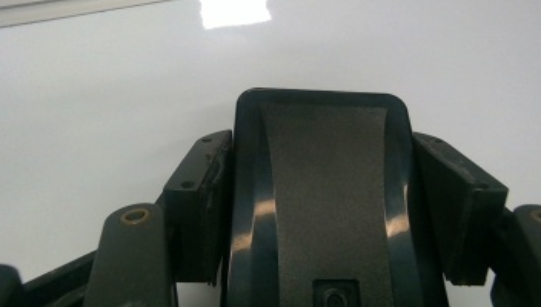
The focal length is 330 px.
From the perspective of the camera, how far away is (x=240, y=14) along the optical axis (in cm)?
15.5

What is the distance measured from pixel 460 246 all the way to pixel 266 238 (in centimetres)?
4.1

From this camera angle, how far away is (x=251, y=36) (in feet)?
0.49

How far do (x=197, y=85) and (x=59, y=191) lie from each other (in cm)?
6.2

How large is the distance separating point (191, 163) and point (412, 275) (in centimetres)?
5.4

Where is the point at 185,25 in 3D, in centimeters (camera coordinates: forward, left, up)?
(15.0, 3.8, 5.7)

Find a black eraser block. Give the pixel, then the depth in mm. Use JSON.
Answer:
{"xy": [318, 221], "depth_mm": 75}

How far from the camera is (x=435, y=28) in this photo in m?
0.17

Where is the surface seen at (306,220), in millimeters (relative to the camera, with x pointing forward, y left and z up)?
(75, -8, -15)

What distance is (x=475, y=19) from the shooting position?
171 mm

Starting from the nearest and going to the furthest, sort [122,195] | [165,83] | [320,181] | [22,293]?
1. [22,293]
2. [320,181]
3. [122,195]
4. [165,83]

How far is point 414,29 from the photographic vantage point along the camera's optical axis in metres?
0.16

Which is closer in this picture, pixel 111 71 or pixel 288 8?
pixel 111 71

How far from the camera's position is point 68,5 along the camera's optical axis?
0.485 feet

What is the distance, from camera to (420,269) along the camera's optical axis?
70 mm

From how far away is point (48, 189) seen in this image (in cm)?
11.3

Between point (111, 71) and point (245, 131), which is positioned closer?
point (245, 131)

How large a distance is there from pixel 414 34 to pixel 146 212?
15.2 centimetres
